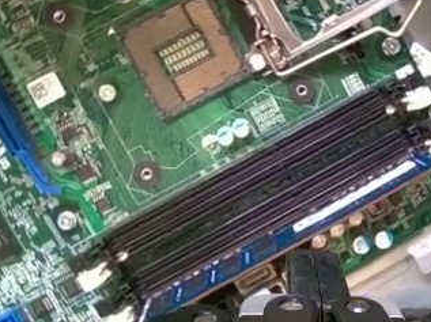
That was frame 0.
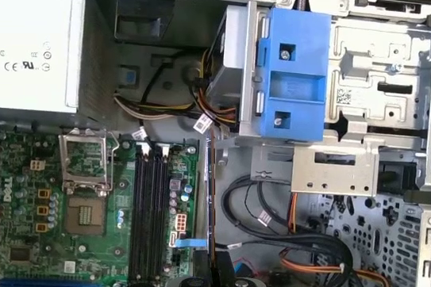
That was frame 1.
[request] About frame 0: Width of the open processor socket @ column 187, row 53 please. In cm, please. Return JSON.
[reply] {"value_cm": 3.9}
